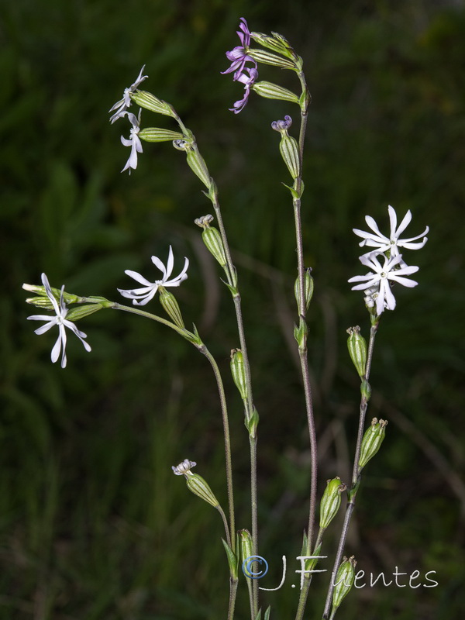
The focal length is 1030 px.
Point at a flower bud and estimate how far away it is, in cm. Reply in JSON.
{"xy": [54, 292], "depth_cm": 25.5}
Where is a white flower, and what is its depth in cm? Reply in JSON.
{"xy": [58, 322], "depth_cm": 25.0}
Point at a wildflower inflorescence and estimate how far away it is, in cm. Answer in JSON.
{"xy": [386, 262], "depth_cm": 24.5}
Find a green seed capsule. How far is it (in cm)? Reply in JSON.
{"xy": [372, 441], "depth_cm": 25.7}
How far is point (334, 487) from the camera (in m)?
0.26
